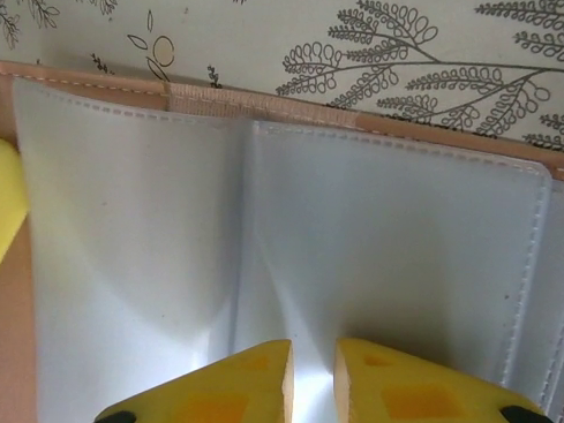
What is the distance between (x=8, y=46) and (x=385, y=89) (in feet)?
0.430

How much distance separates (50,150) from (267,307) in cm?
6.1

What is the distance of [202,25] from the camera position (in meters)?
0.102

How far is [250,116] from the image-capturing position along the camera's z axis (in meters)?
0.097

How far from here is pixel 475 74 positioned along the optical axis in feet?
0.235

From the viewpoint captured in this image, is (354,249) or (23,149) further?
(23,149)

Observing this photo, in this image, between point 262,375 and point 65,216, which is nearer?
point 262,375

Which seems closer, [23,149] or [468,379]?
[468,379]

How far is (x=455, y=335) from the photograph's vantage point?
0.261 feet

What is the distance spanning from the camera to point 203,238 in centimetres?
9.7

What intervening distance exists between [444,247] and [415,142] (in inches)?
0.74

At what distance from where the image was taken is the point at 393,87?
8.0 cm

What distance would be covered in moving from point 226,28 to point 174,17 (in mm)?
16

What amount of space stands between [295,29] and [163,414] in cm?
7.2

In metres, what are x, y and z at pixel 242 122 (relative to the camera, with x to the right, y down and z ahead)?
(-0.008, -0.019, 0.095)

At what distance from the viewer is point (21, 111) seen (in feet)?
0.351

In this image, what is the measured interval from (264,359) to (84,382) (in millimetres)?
64

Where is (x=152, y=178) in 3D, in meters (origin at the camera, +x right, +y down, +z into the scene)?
(-0.027, -0.007, 0.097)

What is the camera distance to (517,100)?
6.9 cm

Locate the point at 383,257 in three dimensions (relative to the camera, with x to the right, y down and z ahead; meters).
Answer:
(0.019, 0.008, 0.083)

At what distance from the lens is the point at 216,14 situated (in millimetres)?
99
